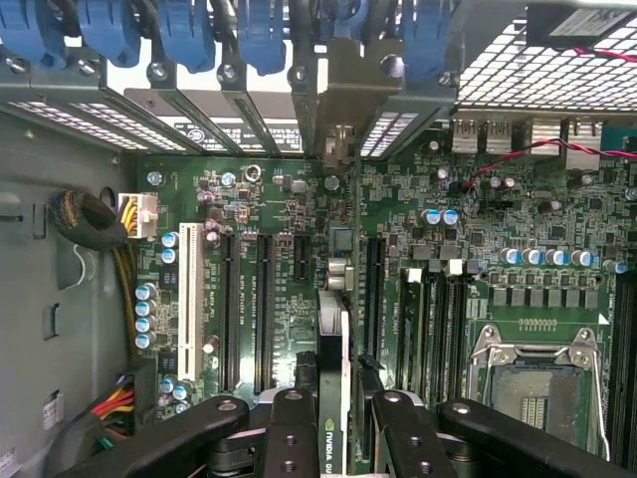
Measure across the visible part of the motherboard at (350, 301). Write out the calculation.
Real span ≈ 27.0 cm
Edge pixels: (139, 301), (615, 301)
Apparent span = 615 − 139 = 476 px
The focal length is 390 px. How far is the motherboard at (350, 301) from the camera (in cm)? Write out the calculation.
Depth = focal length × real span / apparent span = 390 × 27.0 / 476 = 22.1 cm
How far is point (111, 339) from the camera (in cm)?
21.1
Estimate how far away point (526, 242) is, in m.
0.221
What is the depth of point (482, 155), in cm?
21.6
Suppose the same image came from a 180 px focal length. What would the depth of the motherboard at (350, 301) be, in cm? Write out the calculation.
Depth = focal length × real span / apparent span = 180 × 27.0 / 476 = 10.2 cm
